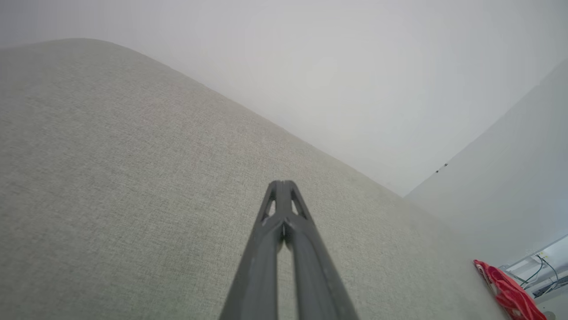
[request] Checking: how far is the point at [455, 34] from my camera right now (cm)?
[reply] 55.0
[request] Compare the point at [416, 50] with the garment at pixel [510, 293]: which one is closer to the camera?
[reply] garment at pixel [510, 293]
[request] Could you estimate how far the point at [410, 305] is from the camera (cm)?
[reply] 27.0
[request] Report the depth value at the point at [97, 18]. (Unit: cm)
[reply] 51.7
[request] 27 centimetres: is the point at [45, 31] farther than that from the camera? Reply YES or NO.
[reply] YES
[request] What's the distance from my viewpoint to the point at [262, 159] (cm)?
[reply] 33.2
